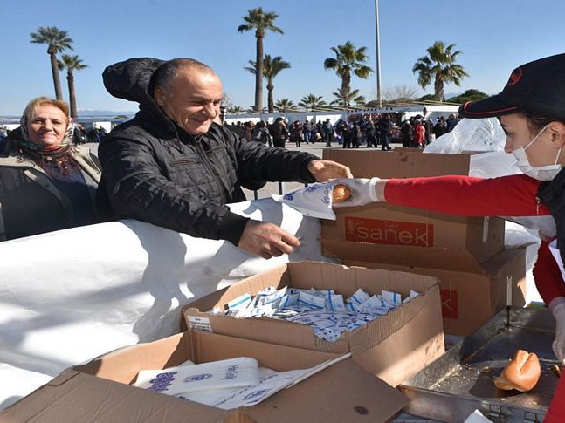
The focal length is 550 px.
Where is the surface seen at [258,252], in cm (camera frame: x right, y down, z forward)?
(-8, 14, 192)

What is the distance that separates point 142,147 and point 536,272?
1733mm

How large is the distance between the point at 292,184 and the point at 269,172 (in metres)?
8.01

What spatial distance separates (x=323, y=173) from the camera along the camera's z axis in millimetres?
2693

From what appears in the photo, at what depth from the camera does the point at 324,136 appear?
29164 mm

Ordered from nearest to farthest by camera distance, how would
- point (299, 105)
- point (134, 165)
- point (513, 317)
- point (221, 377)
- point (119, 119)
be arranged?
point (221, 377), point (134, 165), point (513, 317), point (119, 119), point (299, 105)

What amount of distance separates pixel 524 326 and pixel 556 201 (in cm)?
121

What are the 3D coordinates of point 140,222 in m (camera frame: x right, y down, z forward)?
(-0.51, 0.04, 2.01)

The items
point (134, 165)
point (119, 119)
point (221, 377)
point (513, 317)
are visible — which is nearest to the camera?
point (221, 377)

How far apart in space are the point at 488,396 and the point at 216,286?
1142mm

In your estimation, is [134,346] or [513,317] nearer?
[134,346]

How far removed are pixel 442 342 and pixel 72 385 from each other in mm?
1369

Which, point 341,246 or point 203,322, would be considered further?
point 341,246

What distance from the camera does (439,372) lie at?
6.61ft

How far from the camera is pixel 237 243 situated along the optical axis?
75.4 inches

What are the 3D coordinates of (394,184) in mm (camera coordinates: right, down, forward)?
(470, -114, 2288)

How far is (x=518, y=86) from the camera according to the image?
1.38 meters

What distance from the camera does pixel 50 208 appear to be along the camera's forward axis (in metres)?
3.12

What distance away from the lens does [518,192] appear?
198 centimetres

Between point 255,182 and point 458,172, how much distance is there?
110 cm

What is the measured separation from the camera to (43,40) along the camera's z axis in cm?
4476

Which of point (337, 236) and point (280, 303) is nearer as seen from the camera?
point (280, 303)

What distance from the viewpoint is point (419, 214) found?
2.54 metres
